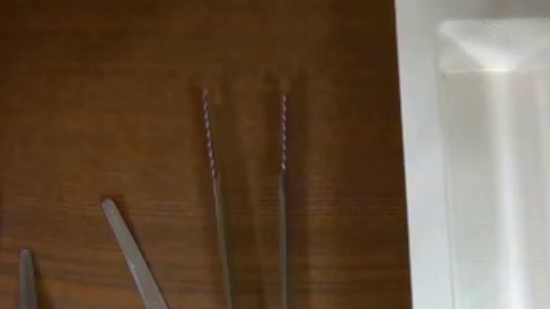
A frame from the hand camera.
What's the distance to the point at 333,189 from the camera position? Tell me briefly.
Answer: 27.2 centimeters or so.
What's the distance to the point at 362,8 from the camera position? Tell me briefly.
Answer: 28.2 centimeters or so.
What's the distance to the point at 82,5 from the camera position? Tell me briefly.
Answer: 30.4 centimeters or so.
What's the distance to the point at 233,269 from the camera position? Tell me briefly.
Answer: 27.4 centimeters or so.
